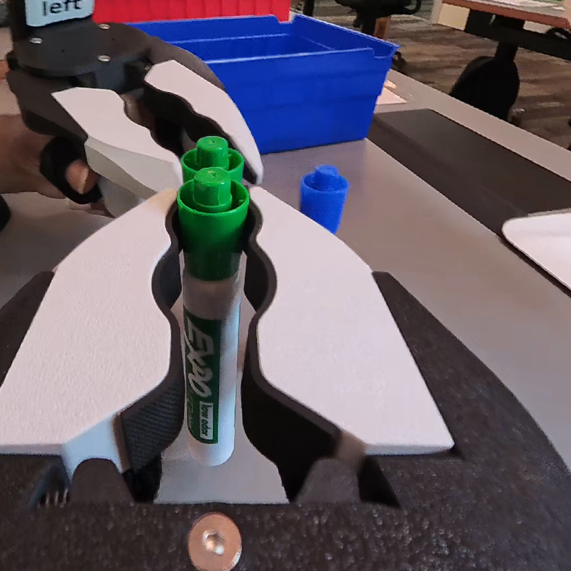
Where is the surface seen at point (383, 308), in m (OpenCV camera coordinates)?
(0.017, 0.003, 0.091)

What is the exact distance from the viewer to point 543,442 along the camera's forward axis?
0.074 metres

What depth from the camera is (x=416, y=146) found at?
0.512 metres

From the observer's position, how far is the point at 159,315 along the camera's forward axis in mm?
83

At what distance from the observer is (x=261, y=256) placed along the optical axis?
0.100 metres

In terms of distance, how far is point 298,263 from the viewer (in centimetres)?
9.9

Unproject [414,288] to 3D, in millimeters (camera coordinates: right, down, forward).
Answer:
(81, -2, 323)

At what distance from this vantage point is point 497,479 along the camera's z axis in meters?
0.068

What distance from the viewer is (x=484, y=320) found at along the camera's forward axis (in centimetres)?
30.7

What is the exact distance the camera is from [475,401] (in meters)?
0.078

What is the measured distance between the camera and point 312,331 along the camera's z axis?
0.085 meters
